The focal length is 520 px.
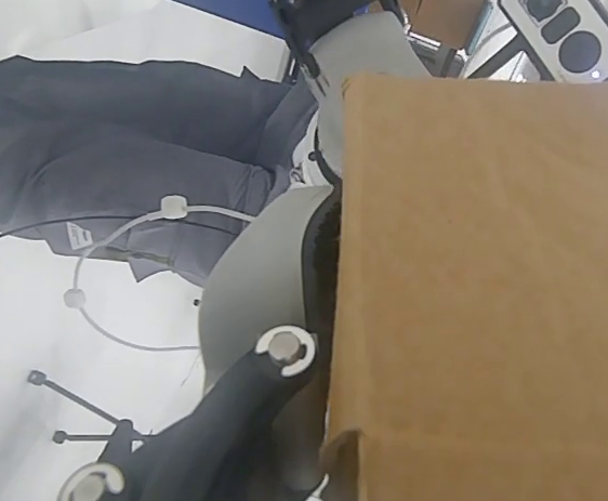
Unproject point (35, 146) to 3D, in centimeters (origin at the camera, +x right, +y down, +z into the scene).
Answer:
(-38.1, -14.7, 75.6)

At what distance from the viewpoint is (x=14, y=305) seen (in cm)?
176.7

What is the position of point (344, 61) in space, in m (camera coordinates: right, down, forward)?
(0.016, -0.077, 0.208)

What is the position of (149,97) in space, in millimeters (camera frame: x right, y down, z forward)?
(-260, -258, 888)

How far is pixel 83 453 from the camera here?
257.9 centimetres

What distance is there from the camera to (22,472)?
215.4 cm

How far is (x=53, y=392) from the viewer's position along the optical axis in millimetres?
2230

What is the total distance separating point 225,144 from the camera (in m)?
0.915

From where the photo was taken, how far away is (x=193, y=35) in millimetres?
2258

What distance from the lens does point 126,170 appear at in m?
0.786

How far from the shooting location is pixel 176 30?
2087 mm

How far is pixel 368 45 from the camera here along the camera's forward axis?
0.679 ft
